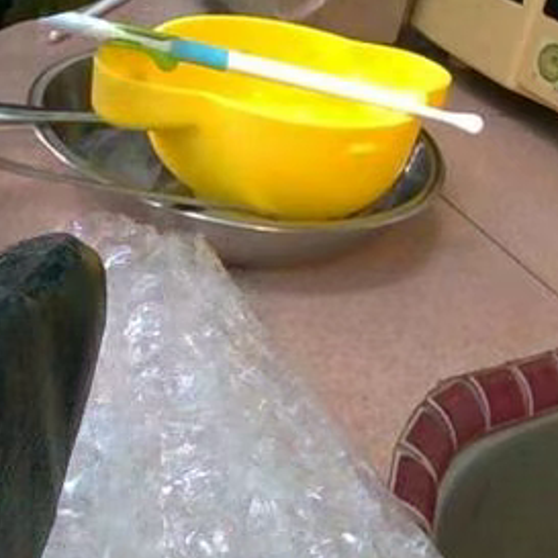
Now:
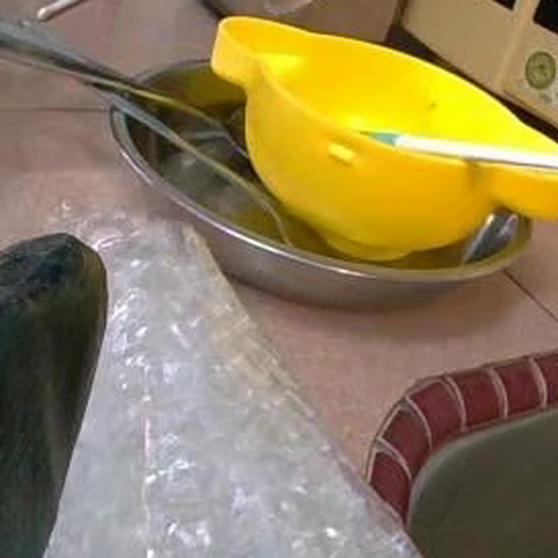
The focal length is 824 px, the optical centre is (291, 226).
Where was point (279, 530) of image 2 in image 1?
[296, 536]
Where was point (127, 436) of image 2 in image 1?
[144, 447]
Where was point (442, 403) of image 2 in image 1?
[465, 403]
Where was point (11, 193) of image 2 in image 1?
[29, 214]
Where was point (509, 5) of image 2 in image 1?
out of view
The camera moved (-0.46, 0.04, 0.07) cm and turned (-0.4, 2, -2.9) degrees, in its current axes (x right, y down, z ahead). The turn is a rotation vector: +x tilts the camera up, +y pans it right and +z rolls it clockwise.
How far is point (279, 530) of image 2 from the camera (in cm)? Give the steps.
In image 1: (296, 536)
Lens distortion: small
Corrected for the turn = (296, 536) rotated by (0.4, -2, 2.9) degrees = (252, 529)
Disparity in x = 252 − 279 = -27 px
Pixels from centre = 252 − 291 = -39 px
Depth = (focal length × move right − pixels from centre × move ahead) ÷ disparity = (824 × (-0.46) − (-39) × 0.07) ÷ (-27) = (-379.04 − (-2.73)) ÷ (-27) = -376.31 ÷ (-27) = 13.9 cm
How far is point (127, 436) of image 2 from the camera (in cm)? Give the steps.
In image 1: (144, 447)
Lens distortion: small
Corrected for the turn = (144, 447) rotated by (0.4, -2, 2.9) degrees = (103, 434)
Disparity in x = 103 − 127 = -24 px
Pixels from centre = 103 − 291 = -188 px
Depth = (focal length × move right − pixels from centre × move ahead) ÷ disparity = (824 × (-0.46) − (-188) × 0.07) ÷ (-24) = (-379.04 − (-13.16)) ÷ (-24) = -365.88 ÷ (-24) = 15.2 cm
